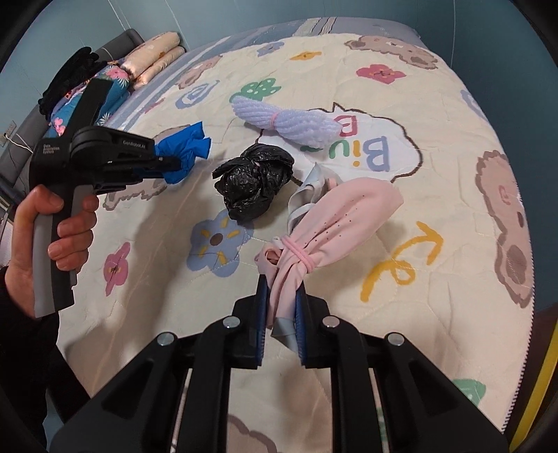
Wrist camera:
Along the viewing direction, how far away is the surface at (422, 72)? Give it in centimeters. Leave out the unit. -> 24.7
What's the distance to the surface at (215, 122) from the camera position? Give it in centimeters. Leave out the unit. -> 31.6
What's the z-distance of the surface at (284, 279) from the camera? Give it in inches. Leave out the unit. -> 4.3
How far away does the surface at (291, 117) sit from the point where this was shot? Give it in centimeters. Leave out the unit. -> 21.5
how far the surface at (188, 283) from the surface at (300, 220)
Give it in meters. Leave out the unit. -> 0.141
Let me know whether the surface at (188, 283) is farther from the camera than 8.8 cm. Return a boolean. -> true
